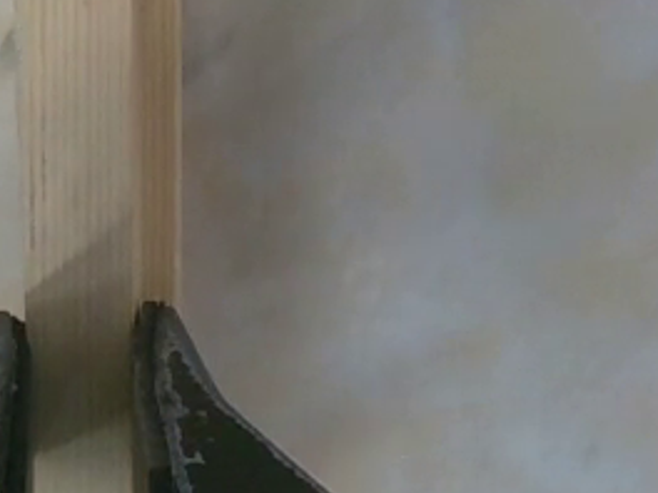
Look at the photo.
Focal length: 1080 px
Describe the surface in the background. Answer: It is a blurry, mottled surface in grey and beige tones.
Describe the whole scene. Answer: A pale, straight-grained piece of wood runs down the left side of the photo, between two dark, worn gripper jaws at the bottom. The rest of the view is a blurry, mottled surface in grey and beige, with nothing else distinct on it.
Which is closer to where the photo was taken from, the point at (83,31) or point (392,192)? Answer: point at (83,31)
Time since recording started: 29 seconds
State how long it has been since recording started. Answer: 29 seconds
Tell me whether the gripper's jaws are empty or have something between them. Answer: The jaws have a piece of pale wood between them.
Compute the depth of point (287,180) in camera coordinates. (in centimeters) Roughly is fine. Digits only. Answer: 15
